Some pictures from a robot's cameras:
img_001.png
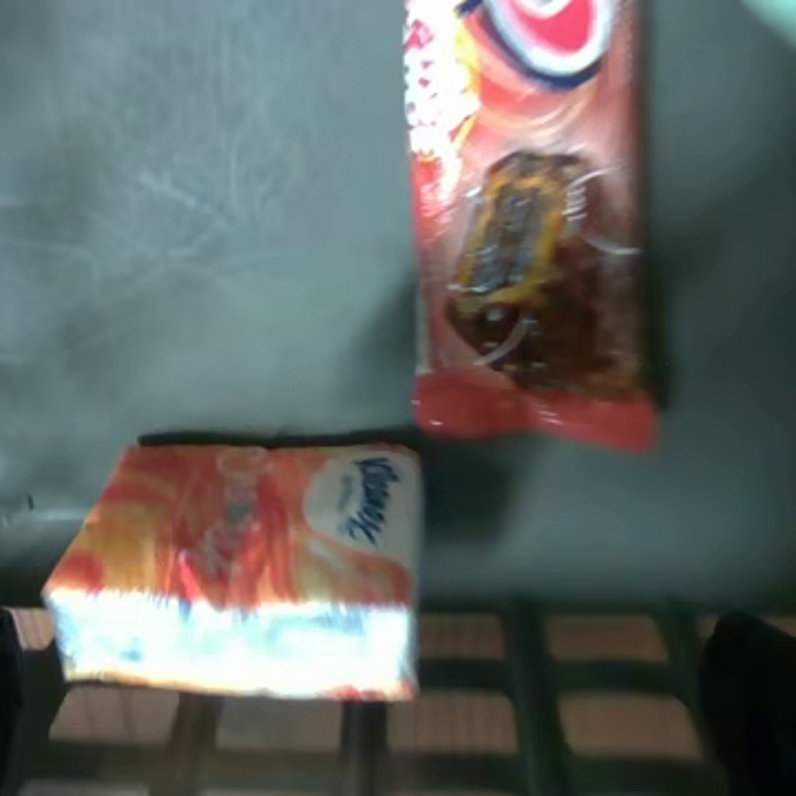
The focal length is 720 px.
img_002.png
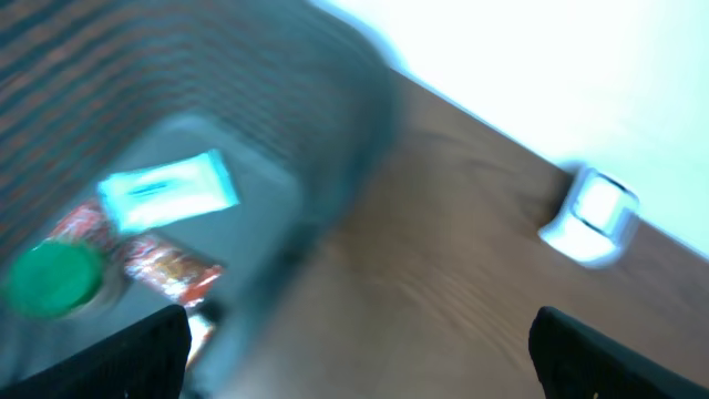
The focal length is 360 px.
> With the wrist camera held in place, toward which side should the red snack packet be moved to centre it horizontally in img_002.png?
right
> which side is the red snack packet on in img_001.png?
right
